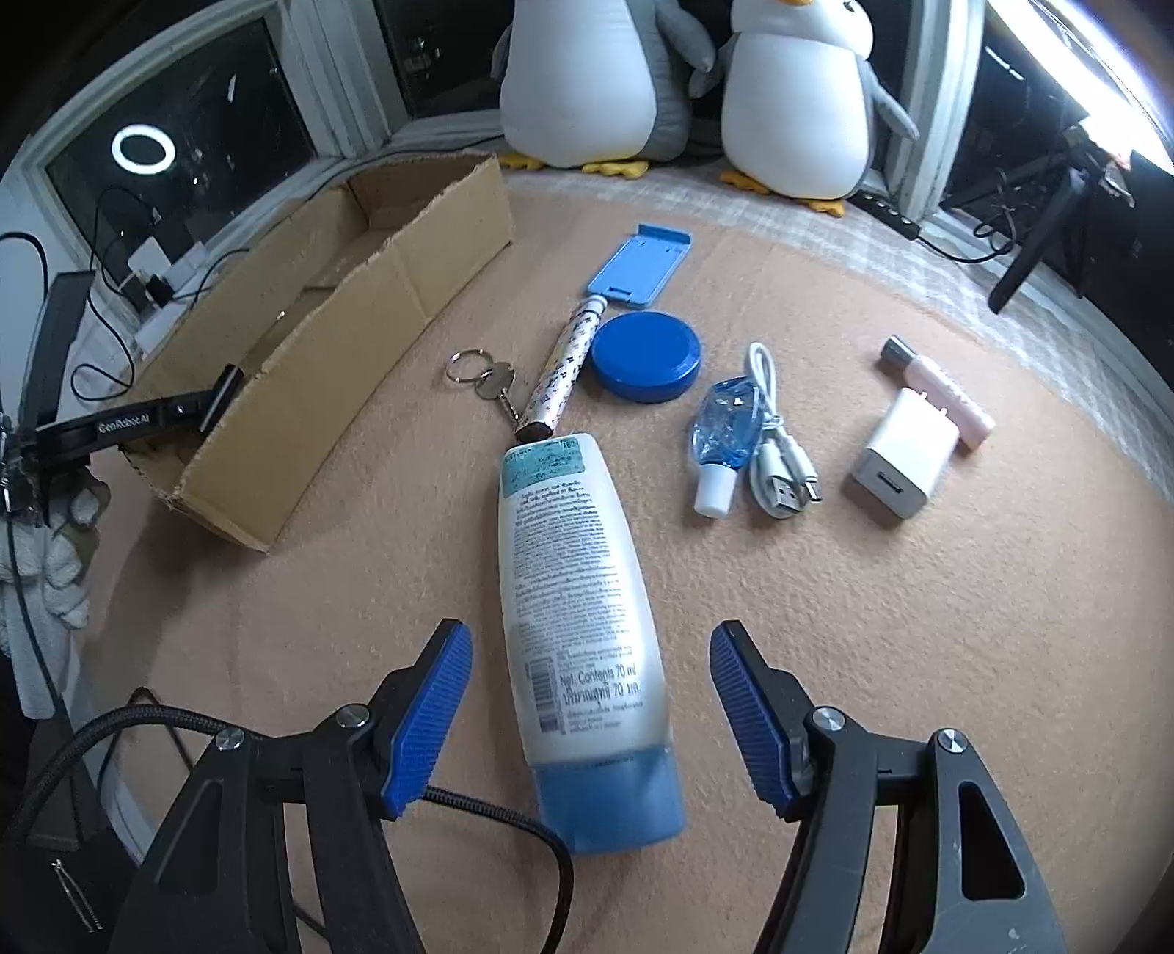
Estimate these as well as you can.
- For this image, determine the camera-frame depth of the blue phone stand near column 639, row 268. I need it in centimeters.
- Roughly 23 centimeters.
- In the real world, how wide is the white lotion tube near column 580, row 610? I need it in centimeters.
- Roughly 4 centimeters.
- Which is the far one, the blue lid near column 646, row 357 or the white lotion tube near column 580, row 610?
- The blue lid.
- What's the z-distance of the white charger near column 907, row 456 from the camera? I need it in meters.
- Roughly 0.14 meters.
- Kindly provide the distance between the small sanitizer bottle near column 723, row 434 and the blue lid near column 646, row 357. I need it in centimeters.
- Roughly 5 centimeters.
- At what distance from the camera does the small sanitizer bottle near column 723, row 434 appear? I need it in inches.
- Roughly 6 inches.
